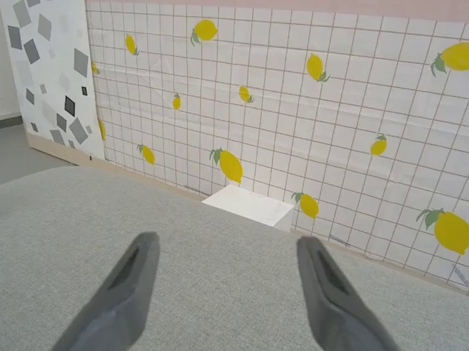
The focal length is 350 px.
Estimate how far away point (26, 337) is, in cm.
28.0
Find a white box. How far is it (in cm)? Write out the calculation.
Location: (234, 199)
Edge pixels: (215, 193), (290, 218)
Size in pixels = √((290 - 215)² + (218 - 193)²) = 79 px
True size ≈ 23.5 cm
Depth = focal length × true size / size in pixels = 350 × 23.5 / 79 = 104.1 cm
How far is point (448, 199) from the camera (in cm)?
76.1
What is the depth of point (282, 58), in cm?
86.1
